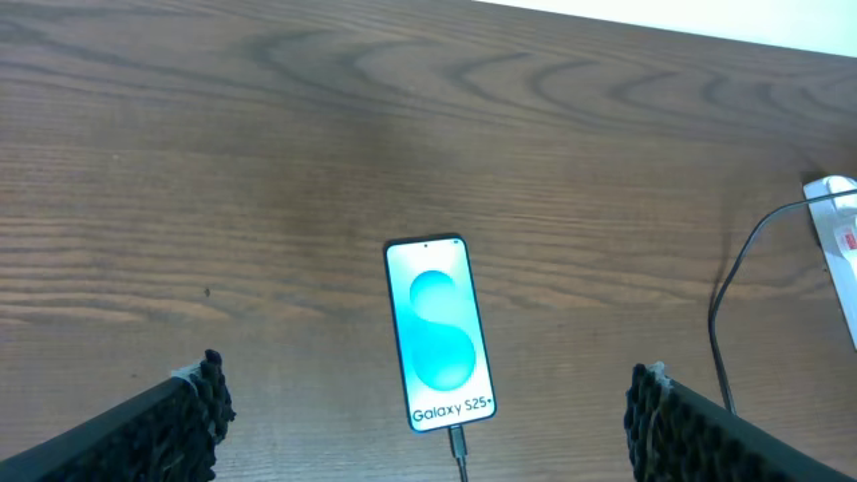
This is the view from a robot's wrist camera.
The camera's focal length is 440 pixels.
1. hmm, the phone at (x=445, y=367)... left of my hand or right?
right
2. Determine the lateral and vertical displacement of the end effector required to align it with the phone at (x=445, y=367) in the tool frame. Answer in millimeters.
right 11 / down 181
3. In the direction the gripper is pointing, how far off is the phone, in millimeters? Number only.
208
